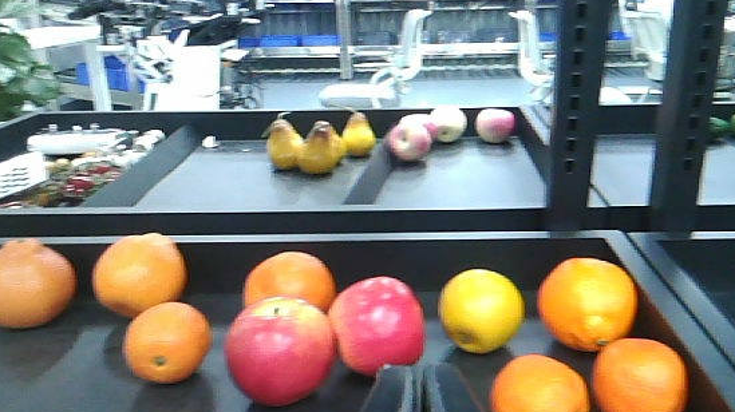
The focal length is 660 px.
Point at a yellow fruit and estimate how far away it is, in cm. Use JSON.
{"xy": [479, 304], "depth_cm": 64.3}
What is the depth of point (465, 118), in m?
1.552
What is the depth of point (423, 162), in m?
1.384
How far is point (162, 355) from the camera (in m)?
0.613
